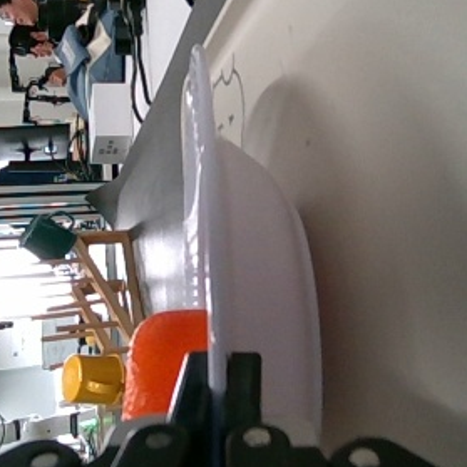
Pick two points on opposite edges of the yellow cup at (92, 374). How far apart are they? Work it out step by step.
True size ≈ 6.3 cm
Edges: (91, 402), (93, 355)
Apparent size = √((93 - 91)² + (402 - 355)²) = 47 px
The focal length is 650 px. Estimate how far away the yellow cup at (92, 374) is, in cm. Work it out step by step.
Depth = focal length × true size / apparent size = 650 × 6.3 / 47 = 87.1 cm
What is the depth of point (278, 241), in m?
0.182
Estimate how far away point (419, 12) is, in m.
0.162
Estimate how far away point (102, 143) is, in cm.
109.6
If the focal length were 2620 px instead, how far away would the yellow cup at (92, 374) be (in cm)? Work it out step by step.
Depth = focal length × true size / apparent size = 2620 × 6.3 / 47 = 351.2 cm
